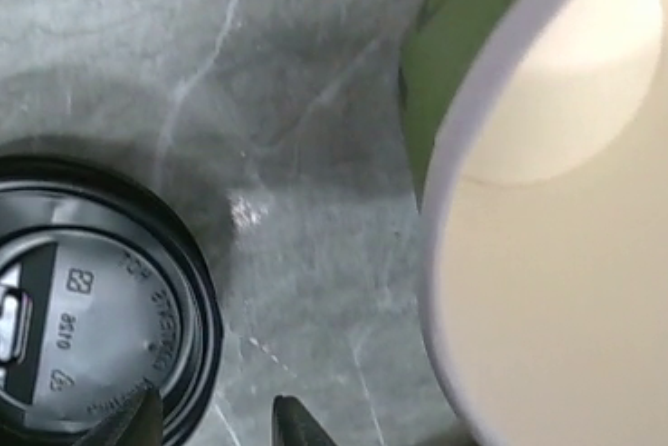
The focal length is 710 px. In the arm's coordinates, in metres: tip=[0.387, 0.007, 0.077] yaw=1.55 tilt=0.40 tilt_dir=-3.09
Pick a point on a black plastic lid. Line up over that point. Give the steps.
Black plastic lid: pixel (35, 290)
Spot straight below the gripper: (232, 278)
Error right in the image ≈ -0.050 m
Error up in the image ≈ 0.007 m
Image right, in the arm's axes = (cos(yaw), sin(yaw)) = (cos(1.55), sin(1.55)) = (0.021, 1.000)
Image up, in the arm's axes = (-sin(yaw), cos(yaw)) = (-1.000, 0.021)
Move = error right × image right + error up × image up = -0.050 × (0.021, 1.000) + 0.007 × (-1.000, 0.021) = (-0.008, -0.050) m
Goal = tip + move = (0.387, 0.007) + (-0.008, -0.050) = (0.379, -0.043) m
Length of the move = √((-0.008)² + (-0.050)²) = 0.051 m
Lined up to begin with (within 0.02 m)? 0.051 ≥ 0.02, so no
